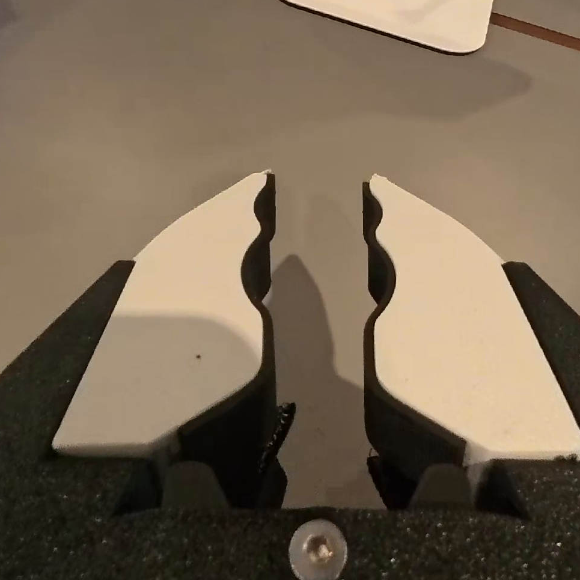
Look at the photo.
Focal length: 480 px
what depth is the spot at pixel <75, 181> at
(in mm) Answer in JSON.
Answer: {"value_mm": 232}
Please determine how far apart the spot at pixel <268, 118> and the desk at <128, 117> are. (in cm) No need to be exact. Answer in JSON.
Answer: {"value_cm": 8}
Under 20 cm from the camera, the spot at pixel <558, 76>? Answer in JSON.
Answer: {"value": false}
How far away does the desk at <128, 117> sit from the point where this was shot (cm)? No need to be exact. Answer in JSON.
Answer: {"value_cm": 26}
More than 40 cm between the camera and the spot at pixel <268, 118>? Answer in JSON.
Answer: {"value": false}
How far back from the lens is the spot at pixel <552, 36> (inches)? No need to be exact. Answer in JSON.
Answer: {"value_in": 14}
